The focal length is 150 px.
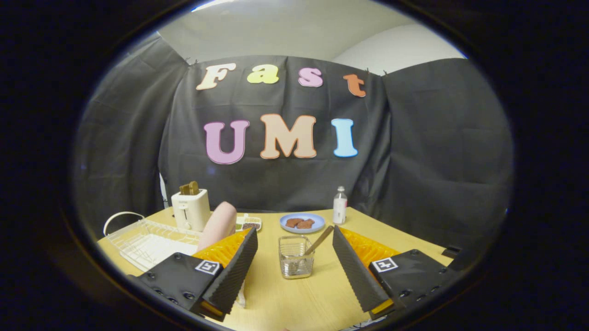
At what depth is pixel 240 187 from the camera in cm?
91.5

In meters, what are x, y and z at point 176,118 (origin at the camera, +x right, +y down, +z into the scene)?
(-0.800, -0.404, 0.688)

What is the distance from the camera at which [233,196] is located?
0.904m

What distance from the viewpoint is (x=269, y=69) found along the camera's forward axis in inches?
37.39

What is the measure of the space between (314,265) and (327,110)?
110.9 cm

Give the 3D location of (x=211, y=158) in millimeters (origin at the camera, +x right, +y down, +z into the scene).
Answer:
(-544, -96, 838)

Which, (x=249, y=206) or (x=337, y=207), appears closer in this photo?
(x=337, y=207)

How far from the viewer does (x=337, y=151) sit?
1048mm

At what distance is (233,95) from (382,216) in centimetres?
160.8

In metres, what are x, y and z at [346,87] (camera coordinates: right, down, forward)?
(0.425, -0.860, 1.088)

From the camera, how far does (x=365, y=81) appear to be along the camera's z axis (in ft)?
3.687

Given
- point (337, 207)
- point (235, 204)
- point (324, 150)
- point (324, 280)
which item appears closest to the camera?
point (324, 280)

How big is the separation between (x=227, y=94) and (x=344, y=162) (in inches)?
40.46

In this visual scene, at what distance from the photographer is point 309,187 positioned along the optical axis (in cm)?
101.3

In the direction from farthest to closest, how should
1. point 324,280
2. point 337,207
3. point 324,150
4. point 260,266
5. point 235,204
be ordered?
point 324,150 > point 235,204 > point 337,207 > point 260,266 > point 324,280

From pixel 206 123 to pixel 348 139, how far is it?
3.316 ft

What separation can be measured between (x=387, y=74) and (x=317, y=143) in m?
1.216

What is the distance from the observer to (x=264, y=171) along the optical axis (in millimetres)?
954

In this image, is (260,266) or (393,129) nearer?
(260,266)

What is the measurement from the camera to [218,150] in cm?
85.1

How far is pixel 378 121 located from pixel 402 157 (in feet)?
1.300

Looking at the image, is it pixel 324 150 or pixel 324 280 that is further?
pixel 324 150

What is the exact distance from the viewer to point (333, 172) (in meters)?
1.039
